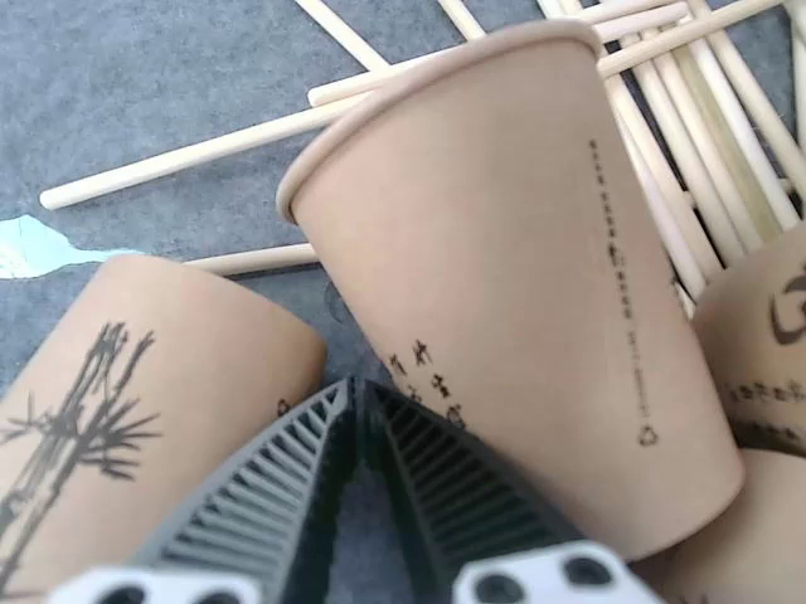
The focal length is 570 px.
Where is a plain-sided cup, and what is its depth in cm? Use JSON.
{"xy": [504, 278], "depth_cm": 9.7}
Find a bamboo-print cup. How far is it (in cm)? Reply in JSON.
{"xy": [115, 403], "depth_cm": 10.1}
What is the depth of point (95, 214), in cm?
16.6
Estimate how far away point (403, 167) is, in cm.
9.9
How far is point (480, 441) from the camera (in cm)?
10.4
